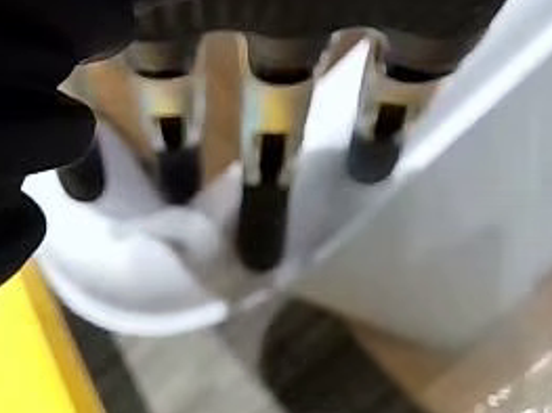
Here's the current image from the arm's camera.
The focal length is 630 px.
deeper of the spot at (481, 393) and the spot at (345, 219)	spot at (481, 393)
deeper of the spot at (527, 370) and the spot at (57, 107)	spot at (527, 370)
deeper of the spot at (366, 101) and the spot at (309, 13)	spot at (366, 101)
